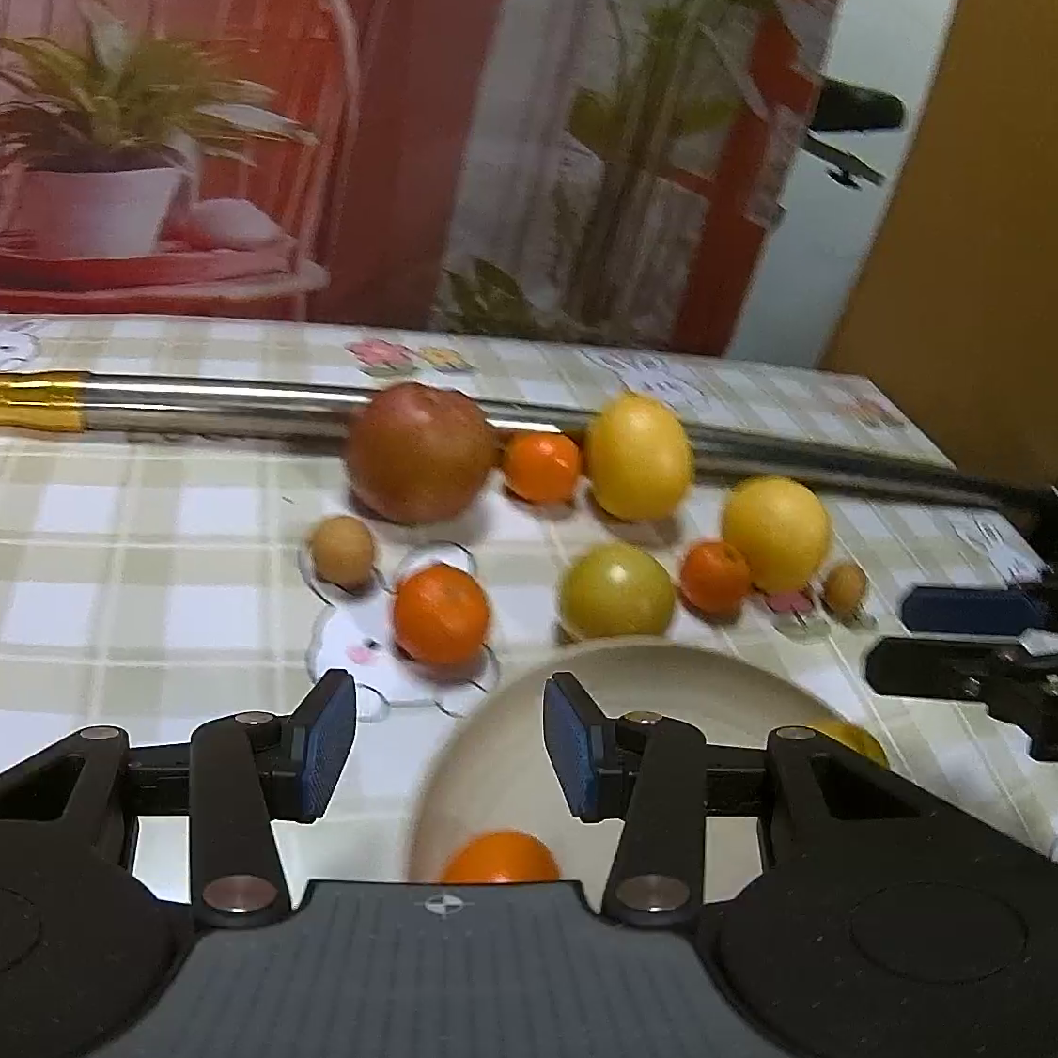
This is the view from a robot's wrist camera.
So how far away from us is the small brown fruit located at 342,548 in this picture (meters)? Just the number. Answer: 0.255
the yellow-green fruit located at 639,455 how wide
Give it in meters. Just the number. Answer: 0.049
Which is nearer to the camera, would you say: the cream plate or the yellow-green fruit located at 639,455? Answer: cream plate
Tell me if the small brown fruit located at 342,548 would slide into a 0.01 metres opening without touching the sides. Write 1 for yes and 0 for no. Answer: 0
